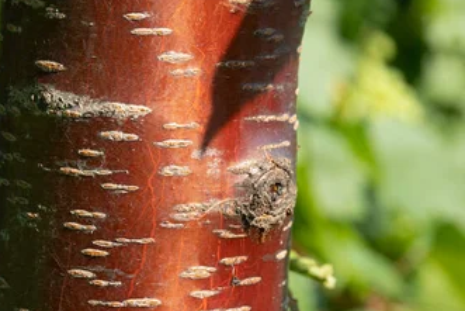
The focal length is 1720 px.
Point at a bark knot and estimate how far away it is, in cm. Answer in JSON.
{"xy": [266, 197], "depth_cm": 56.5}
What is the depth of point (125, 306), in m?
0.56
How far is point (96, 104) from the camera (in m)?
0.55
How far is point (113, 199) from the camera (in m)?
0.55
